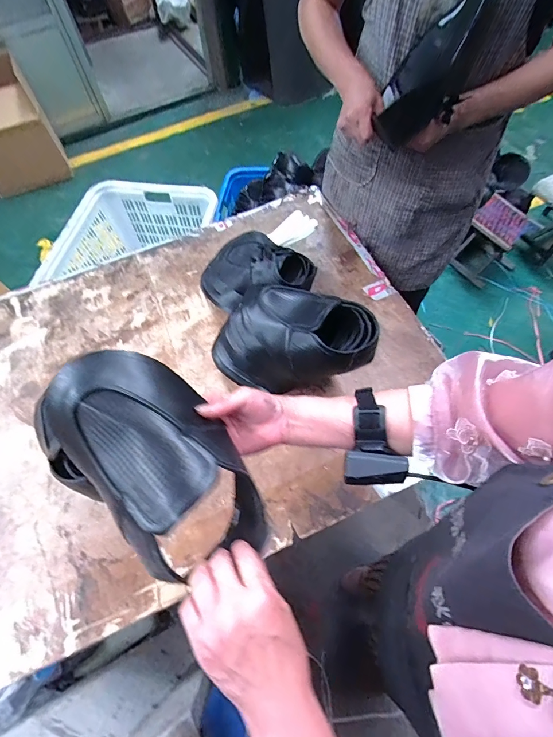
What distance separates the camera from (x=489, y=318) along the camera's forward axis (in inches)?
62.63

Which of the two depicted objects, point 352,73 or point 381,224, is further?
point 381,224

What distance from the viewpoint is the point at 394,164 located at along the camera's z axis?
77.7 centimetres

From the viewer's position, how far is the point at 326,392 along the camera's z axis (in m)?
0.752

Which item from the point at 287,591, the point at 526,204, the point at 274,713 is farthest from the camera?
the point at 526,204

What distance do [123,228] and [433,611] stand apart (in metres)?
1.861

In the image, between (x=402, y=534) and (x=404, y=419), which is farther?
(x=402, y=534)

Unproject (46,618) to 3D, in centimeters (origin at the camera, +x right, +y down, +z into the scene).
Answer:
(-37.8, 41.0, 59.5)

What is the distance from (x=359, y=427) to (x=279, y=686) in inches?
9.33

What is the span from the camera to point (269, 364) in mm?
653

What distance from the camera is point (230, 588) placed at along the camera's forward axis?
0.304 meters

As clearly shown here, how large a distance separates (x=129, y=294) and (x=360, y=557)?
42.05 inches

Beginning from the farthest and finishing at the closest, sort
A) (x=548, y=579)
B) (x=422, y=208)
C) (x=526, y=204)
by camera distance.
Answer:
(x=526, y=204), (x=422, y=208), (x=548, y=579)

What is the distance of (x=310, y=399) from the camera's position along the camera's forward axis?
434 millimetres

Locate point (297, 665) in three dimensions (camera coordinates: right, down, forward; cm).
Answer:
(1.6, 22.8, 27.8)

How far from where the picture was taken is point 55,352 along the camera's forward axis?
83.3cm

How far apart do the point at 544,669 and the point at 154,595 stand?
57.1 centimetres

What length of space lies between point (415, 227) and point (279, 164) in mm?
871

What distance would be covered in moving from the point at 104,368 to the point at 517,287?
1.912 metres

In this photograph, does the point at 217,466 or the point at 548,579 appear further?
the point at 217,466

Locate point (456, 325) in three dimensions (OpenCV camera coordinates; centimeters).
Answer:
(80.0, -19.2, 160.6)

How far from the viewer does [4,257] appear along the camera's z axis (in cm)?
203.8

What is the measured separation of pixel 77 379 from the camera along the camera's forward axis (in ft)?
1.128
